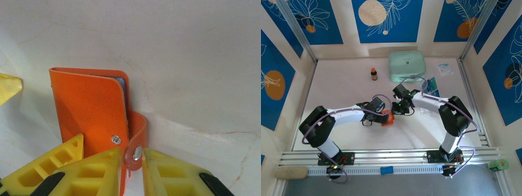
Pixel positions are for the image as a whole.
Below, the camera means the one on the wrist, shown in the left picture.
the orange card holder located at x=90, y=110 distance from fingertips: 1.9 inches
